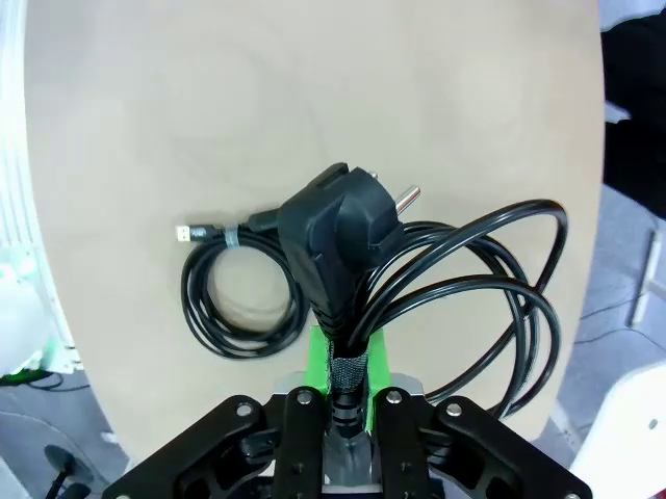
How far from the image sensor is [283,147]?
0.999 feet

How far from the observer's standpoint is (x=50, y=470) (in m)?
1.694

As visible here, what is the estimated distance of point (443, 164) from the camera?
314mm

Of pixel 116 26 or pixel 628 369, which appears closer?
pixel 116 26

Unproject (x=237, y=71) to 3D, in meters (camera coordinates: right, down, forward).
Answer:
(-0.081, -0.154, 0.280)

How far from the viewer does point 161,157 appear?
0.990ft

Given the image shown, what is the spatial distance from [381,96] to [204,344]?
27.3cm

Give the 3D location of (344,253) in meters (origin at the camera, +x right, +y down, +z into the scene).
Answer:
(0.003, -0.001, 0.106)

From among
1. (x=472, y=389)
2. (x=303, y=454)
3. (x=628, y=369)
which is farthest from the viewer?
(x=628, y=369)

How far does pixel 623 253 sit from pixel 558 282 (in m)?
1.441

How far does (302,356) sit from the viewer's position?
37.7cm

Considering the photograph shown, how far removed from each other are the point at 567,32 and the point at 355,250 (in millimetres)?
349

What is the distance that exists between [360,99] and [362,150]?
0.043 metres

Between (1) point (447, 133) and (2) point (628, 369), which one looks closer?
(1) point (447, 133)

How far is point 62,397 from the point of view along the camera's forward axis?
147.1cm

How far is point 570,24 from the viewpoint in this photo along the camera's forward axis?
0.265 meters

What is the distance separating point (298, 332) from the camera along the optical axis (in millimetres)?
343

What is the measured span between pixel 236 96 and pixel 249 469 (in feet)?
0.917

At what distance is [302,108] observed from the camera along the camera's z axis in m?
0.294

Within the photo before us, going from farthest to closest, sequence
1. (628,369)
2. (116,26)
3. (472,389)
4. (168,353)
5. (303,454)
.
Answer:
(628,369), (472,389), (168,353), (116,26), (303,454)

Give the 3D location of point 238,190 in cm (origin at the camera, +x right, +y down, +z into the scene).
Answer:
(-8.3, -5.7, 31.6)

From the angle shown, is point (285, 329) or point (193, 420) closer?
point (285, 329)

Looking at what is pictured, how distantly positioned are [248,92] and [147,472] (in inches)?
11.30
